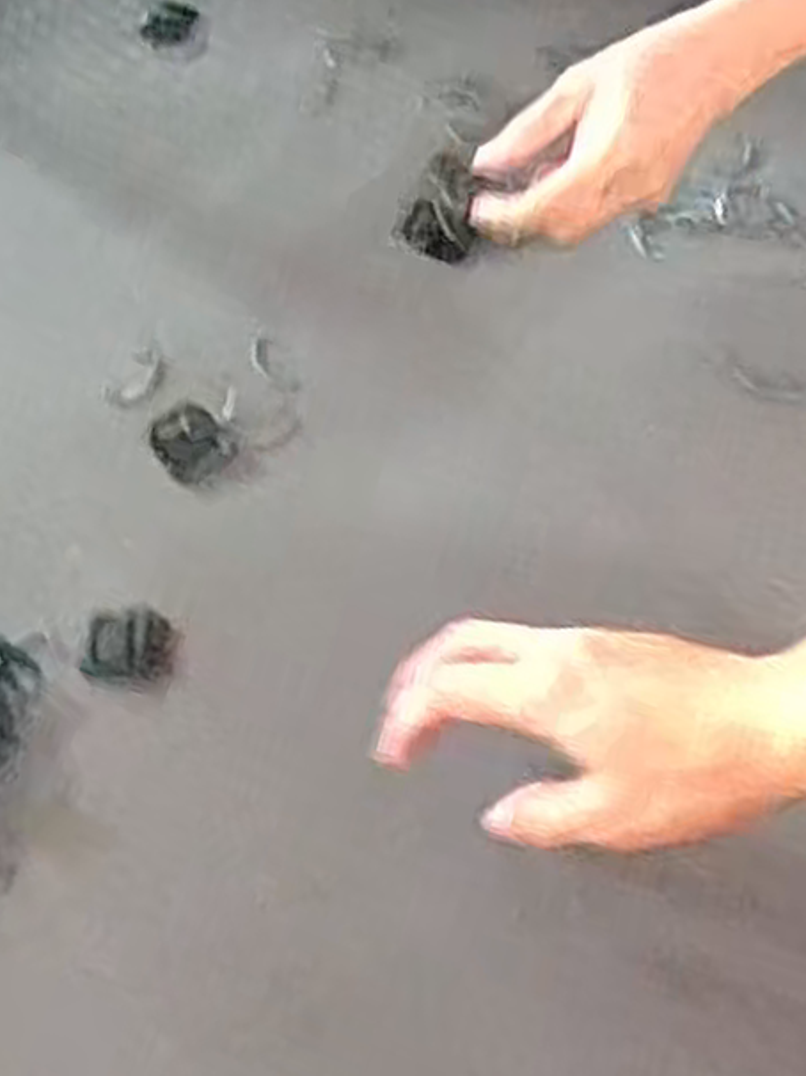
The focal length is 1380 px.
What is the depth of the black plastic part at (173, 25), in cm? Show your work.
Edges: (140, 24), (198, 23)
Real size ≈ 3.4 cm
Apparent size = √((198 − 140)² + (24 − 23)²) = 58 px
Distance = focal length × real size / apparent size = 1380 × 3.4 / 58 = 80.9 cm
